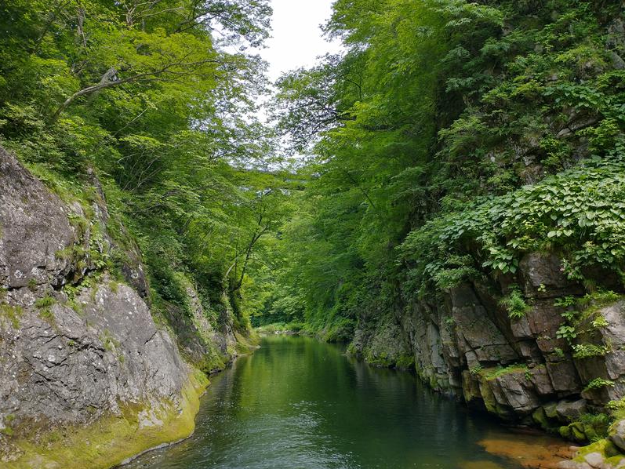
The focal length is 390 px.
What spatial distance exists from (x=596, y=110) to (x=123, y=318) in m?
11.8

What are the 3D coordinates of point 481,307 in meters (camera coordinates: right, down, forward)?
(4.20, 1.81, 9.78)

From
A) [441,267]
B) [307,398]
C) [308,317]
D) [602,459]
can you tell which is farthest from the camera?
[308,317]

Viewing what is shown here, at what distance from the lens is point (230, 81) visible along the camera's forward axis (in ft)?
42.1

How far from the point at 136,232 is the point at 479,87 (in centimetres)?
1209

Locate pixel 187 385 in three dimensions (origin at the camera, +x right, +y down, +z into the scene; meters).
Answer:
(-3.44, 4.14, 10.76)

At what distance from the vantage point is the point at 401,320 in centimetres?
1711

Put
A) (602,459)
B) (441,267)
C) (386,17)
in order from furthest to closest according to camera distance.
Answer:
(386,17), (441,267), (602,459)

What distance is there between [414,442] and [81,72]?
1402cm

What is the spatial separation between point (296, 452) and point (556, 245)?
661 centimetres

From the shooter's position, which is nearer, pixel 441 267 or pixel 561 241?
pixel 561 241

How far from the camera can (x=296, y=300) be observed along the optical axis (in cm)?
4556

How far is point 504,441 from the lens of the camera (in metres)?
7.81

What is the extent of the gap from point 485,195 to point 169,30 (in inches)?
601

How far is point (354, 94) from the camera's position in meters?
20.4

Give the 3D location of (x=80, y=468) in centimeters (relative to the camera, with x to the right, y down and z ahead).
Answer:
(-351, 354, 594)

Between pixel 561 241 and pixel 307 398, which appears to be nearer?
pixel 561 241

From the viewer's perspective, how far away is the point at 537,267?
26.2 ft

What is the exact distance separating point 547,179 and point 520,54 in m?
5.33

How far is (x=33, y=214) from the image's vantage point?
716 centimetres

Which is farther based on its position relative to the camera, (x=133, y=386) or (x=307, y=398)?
(x=307, y=398)

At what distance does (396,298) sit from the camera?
1791cm

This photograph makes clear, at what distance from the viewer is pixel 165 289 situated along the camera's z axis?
47.0 feet
